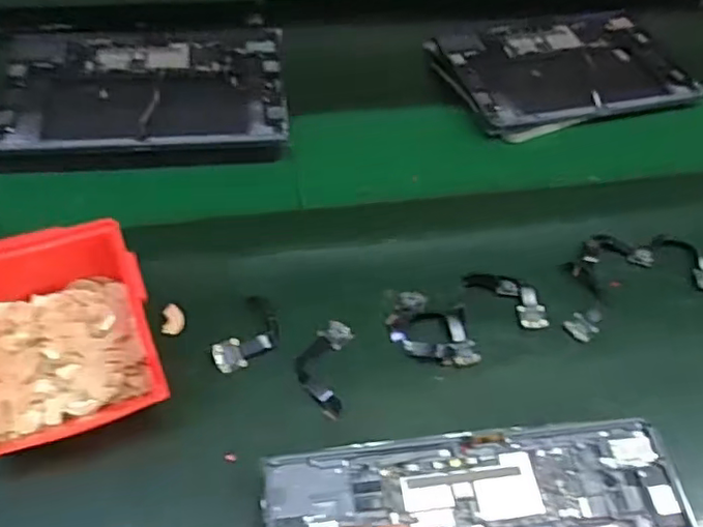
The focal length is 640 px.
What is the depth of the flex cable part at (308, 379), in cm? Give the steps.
Endpoints: (337, 320), (323, 413)
Real size ≈ 6.8 cm
Size in the image = sqrt((337 - 323)^2 + (413 - 320)^2) = 94 px
Depth = focal length * real size / size in the image = 640 * 6.8 / 94 = 46.3 cm
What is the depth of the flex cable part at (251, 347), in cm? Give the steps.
Endpoints: (271, 305), (220, 372)
Real size ≈ 6.2 cm
Size in the image = sqrt((271 - 220)^2 + (372 - 305)^2) = 84 px
Depth = focal length * real size / size in the image = 640 * 6.2 / 84 = 47.2 cm
